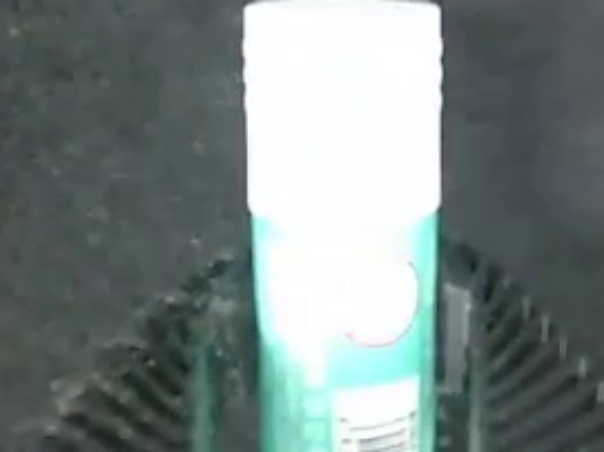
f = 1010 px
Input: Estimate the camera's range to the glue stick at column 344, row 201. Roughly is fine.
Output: Depth: 12 cm.
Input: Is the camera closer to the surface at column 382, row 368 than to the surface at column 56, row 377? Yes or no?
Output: Yes
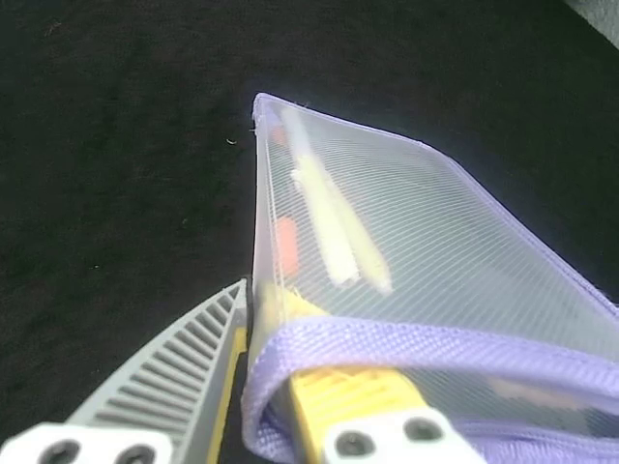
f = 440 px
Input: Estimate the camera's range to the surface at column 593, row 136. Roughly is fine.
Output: Depth: 31 cm.
